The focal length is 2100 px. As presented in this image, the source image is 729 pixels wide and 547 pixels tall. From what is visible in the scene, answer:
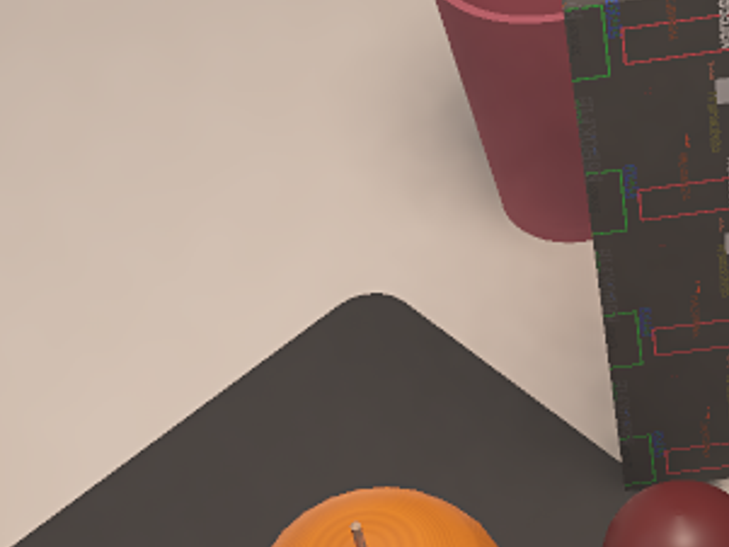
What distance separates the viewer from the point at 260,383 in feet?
2.099

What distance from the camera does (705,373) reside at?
0.552 meters

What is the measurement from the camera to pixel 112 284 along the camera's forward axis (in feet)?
2.246

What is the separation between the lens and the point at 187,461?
2.045ft

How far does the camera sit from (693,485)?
537 mm

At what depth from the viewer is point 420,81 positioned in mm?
728
